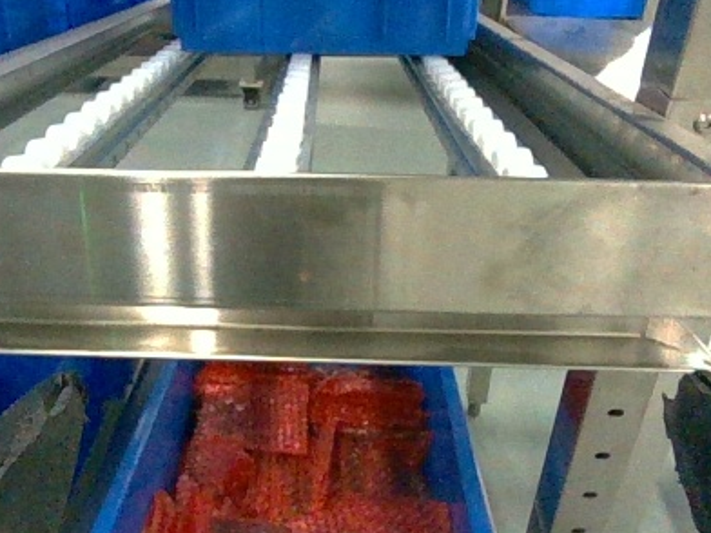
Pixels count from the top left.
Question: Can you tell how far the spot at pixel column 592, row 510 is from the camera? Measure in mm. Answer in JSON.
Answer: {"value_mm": 666}

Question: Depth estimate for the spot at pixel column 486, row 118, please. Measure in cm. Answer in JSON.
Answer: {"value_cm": 55.8}

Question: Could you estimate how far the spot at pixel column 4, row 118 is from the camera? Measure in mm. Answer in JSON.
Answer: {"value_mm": 542}

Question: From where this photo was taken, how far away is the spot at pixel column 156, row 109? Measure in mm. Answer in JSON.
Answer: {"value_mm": 651}

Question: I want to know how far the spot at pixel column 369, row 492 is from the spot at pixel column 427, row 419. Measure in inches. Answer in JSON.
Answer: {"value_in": 5.5}

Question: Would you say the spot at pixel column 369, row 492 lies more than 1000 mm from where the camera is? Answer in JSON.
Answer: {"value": false}

